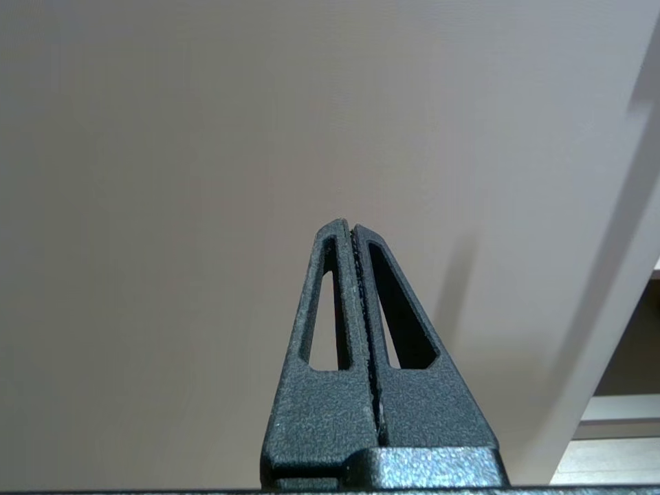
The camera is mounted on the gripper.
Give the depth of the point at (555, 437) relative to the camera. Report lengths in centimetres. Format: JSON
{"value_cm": 66.7}

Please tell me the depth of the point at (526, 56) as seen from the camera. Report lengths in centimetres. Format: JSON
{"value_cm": 37.3}

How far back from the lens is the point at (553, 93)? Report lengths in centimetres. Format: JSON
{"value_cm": 39.1}

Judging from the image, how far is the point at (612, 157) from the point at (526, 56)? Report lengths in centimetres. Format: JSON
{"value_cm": 13.8}

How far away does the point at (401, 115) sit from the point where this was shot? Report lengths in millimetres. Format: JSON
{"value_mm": 389}

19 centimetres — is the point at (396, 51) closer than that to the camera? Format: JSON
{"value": false}

